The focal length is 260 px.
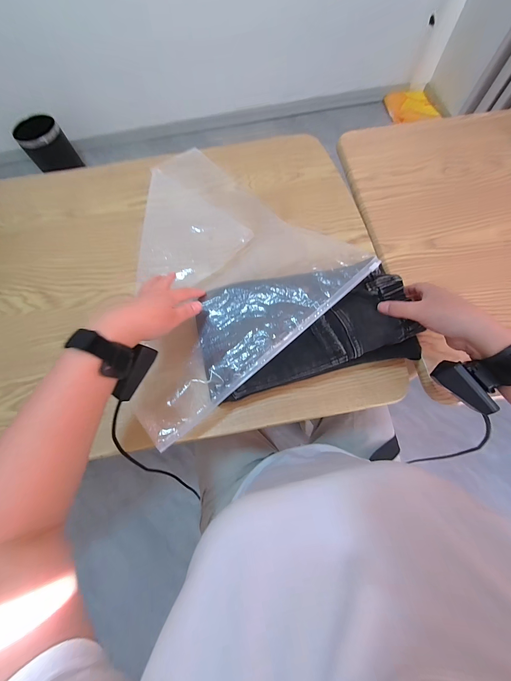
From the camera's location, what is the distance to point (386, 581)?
17.1 centimetres

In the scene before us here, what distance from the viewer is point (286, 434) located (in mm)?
1112

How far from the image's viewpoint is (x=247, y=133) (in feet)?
5.914

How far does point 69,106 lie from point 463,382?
8.374 feet

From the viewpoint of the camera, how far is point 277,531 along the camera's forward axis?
0.730 ft

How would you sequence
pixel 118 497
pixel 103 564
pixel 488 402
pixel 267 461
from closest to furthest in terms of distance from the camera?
pixel 488 402 → pixel 267 461 → pixel 103 564 → pixel 118 497

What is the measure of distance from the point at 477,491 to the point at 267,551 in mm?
1258

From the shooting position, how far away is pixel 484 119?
1.838 ft

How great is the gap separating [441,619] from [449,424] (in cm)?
107.0

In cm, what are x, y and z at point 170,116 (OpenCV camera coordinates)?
(-55.9, -148.1, 174.9)

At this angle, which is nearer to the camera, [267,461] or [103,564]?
[267,461]

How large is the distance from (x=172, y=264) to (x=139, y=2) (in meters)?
1.986

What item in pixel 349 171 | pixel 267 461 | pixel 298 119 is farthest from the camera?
pixel 298 119

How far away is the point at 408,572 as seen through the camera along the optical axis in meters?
0.174

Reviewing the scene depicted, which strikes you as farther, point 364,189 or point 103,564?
point 103,564

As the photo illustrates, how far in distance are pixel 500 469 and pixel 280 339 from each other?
3.949ft

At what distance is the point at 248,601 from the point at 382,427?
478mm

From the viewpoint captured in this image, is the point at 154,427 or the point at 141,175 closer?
the point at 154,427

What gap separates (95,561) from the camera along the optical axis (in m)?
0.911

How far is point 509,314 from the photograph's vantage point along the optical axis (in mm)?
424

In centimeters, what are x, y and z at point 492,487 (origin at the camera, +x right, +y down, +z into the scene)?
(90.5, 56.2, 101.1)

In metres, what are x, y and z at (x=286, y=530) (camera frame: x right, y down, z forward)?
(0.026, 0.160, 0.222)

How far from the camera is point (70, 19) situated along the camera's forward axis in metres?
1.467
